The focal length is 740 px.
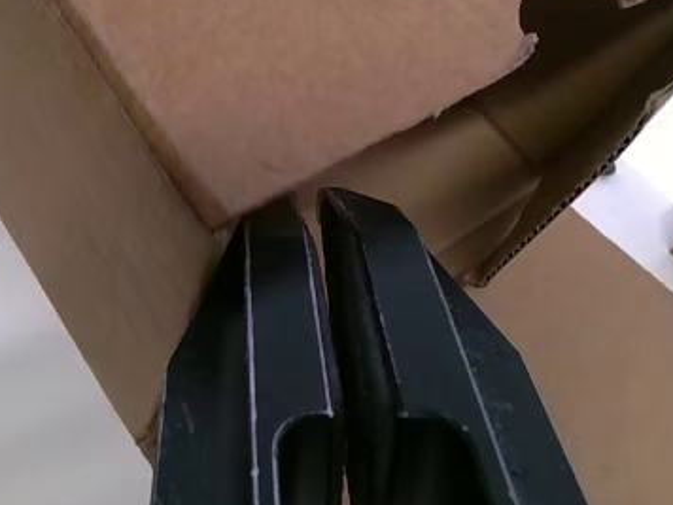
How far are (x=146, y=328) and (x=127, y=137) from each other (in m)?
0.031

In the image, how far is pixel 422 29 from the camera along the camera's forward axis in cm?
8.4

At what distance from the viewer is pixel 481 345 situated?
0.225 ft

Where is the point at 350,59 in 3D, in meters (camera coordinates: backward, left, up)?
(-0.078, -0.001, 0.020)

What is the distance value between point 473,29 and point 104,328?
67mm

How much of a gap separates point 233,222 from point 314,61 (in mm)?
20

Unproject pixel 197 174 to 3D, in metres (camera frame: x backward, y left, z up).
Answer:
(-0.068, 0.013, 0.007)

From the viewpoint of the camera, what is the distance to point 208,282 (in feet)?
0.244

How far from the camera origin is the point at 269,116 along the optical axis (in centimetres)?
7.2

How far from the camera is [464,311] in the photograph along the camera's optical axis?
0.071 meters

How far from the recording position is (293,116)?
7.3cm

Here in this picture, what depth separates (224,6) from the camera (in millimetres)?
76

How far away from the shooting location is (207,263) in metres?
0.072

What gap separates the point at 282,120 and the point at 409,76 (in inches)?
0.63

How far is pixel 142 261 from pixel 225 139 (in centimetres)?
2.3

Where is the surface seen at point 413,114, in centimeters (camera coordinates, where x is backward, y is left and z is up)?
(-7.7, -0.8, 1.4)

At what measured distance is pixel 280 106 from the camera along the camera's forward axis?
7.3 centimetres
